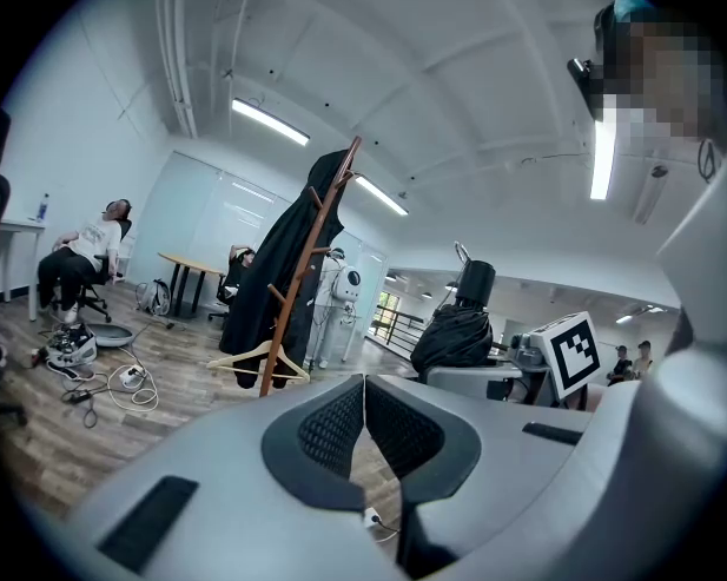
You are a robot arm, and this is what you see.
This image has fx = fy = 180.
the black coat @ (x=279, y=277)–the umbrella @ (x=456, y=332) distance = 0.65 metres
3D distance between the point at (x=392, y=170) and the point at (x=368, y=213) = 1.31 metres
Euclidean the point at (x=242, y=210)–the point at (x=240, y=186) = 0.47 metres
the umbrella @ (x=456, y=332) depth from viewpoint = 0.18 metres
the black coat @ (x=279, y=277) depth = 0.66 metres
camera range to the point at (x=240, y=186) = 2.70 metres
